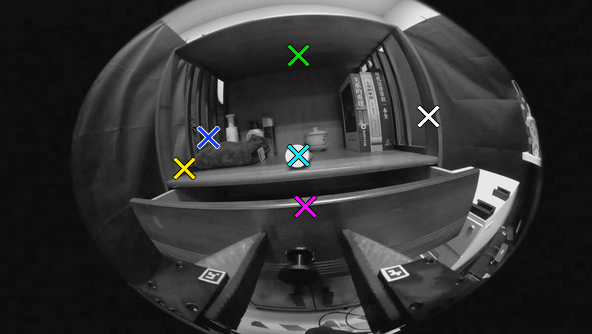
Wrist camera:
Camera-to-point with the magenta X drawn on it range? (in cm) 13.9
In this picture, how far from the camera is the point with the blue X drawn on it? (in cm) 45.1
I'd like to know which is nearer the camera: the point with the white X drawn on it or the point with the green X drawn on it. point with the white X drawn on it
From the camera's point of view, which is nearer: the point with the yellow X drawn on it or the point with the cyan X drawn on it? point with the cyan X drawn on it
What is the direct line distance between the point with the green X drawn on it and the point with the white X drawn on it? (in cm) 45.1
